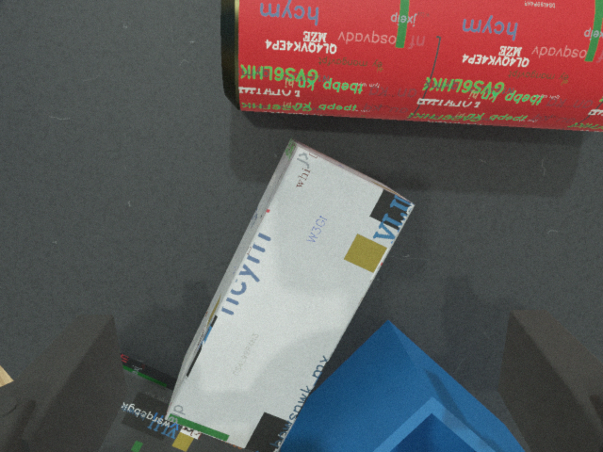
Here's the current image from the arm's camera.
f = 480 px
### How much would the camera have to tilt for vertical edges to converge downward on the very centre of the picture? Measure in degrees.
15°.

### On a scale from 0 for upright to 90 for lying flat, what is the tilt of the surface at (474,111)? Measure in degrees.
31°.

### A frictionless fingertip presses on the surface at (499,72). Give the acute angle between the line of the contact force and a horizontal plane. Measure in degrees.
65°.

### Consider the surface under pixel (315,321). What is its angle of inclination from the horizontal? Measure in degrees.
0°.

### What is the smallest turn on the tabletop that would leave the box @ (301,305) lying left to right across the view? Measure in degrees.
63°.

